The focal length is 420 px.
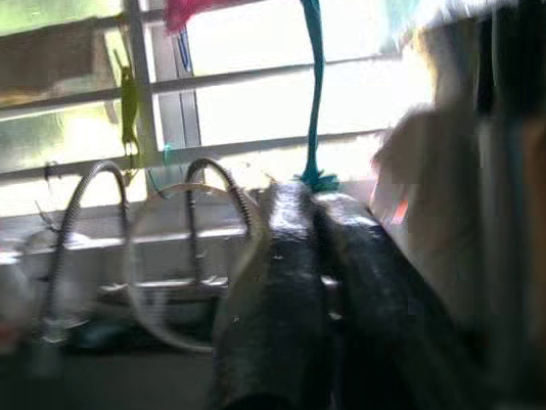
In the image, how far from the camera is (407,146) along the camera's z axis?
443mm

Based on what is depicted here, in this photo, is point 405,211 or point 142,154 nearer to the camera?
point 405,211

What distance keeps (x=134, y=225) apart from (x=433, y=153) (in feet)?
1.306

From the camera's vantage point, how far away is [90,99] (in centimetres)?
65.7

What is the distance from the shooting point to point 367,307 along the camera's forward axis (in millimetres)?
61

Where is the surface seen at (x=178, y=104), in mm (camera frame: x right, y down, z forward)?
(-153, -163, 651)

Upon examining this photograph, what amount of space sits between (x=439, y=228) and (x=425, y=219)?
16 millimetres

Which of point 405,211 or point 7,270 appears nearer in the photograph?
point 405,211

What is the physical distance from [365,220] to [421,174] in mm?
378

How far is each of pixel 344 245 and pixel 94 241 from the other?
25.36 inches

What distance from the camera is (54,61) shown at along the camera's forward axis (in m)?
0.666

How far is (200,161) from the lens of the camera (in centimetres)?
54.4

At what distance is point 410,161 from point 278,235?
399 mm

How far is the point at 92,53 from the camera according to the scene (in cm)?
65.5

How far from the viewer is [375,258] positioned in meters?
0.066

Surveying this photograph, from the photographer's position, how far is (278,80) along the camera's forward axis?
2.107 ft

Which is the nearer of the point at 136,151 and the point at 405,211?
the point at 405,211

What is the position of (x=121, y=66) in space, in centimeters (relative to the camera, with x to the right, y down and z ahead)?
(-24.7, -22.5, 64.9)

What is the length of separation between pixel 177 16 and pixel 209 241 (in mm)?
358

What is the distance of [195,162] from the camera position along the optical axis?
0.548 meters

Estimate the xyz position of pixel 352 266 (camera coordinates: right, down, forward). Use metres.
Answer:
(0.013, 0.010, 0.066)
